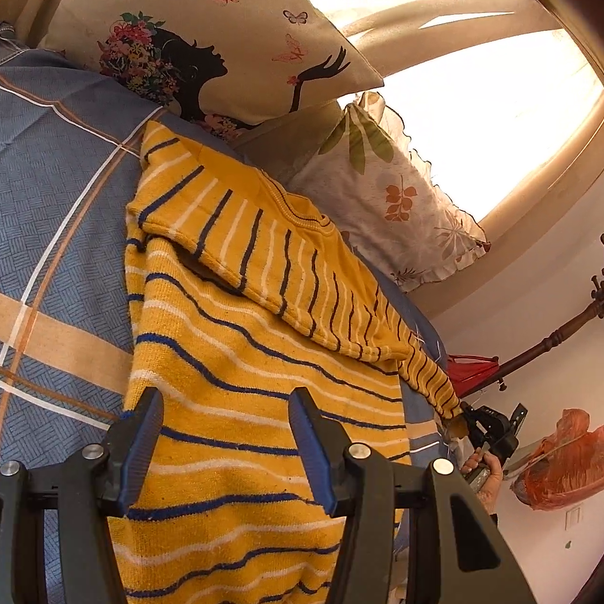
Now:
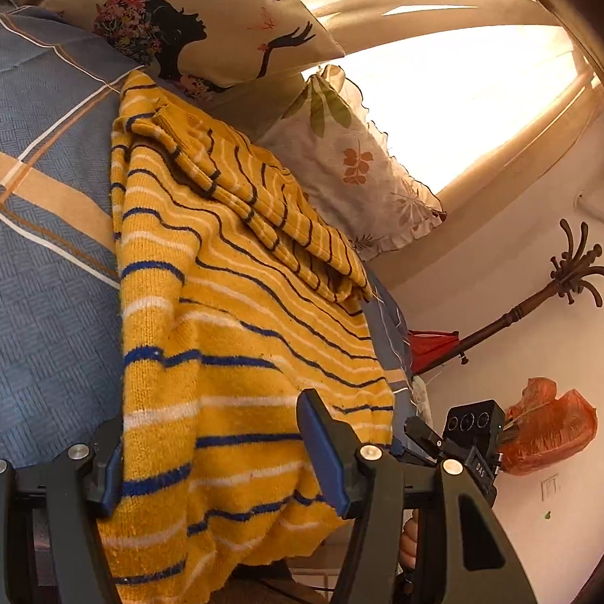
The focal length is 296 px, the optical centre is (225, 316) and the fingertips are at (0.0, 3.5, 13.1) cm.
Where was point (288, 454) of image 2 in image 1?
[294, 559]
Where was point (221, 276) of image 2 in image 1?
[248, 400]
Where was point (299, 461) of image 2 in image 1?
[302, 562]
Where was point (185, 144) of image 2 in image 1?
[206, 240]
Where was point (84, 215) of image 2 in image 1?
[101, 365]
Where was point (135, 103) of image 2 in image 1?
[149, 182]
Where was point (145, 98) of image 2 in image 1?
[162, 168]
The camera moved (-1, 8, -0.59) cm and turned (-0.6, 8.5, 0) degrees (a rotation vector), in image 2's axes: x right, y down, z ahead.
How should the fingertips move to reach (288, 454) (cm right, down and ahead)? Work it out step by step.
In image 1: (294, 559)
Lens distortion: too large to triangulate
Depth by eye ≈ 14.7 cm
Right of the camera ≈ 3.4 cm
Down from the camera ≈ 7.6 cm
Offset = (right, down, depth) − fingertips = (3.4, 7.6, 14.7) − (0.0, 3.5, 13.1) = (3.4, 4.1, 1.6) cm
Would the fingertips close on that exact spot? no
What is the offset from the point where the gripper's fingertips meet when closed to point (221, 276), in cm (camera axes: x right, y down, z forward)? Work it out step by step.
In image 1: (248, 400)
Lens distortion: small
Corrected for the turn = (248, 400) rotated by (0.6, -8.5, 0) degrees = (204, 397)
Parallax in y = 397 − 276 = 121 px
Pixels from centre = 397 − 316 = 81 px
Depth = (focal length × move down − pixels from centre × move ahead) ÷ parallax = (296 × 8 − 81 × (-0.59)) ÷ 121 = (2368 − (-47.79)) ÷ 121 = 2415.79 ÷ 121 = 20.0 cm
Right of the camera = (x − centre x) × depth ÷ focal length = (221 − 225) × 20.0 ÷ 296 = -0.3 cm
Down from the camera = (y − centre y) × depth ÷ focal length = (276 − 316) × 20.0 ÷ 296 = -2.7 cm
Offset = (right, down, depth) − fingertips = (-0.3, -2.7, 20.0) − (0.0, 3.5, 13.1) = (-0.3, -6.2, 6.9) cm
Would the fingertips close on that exact spot? no
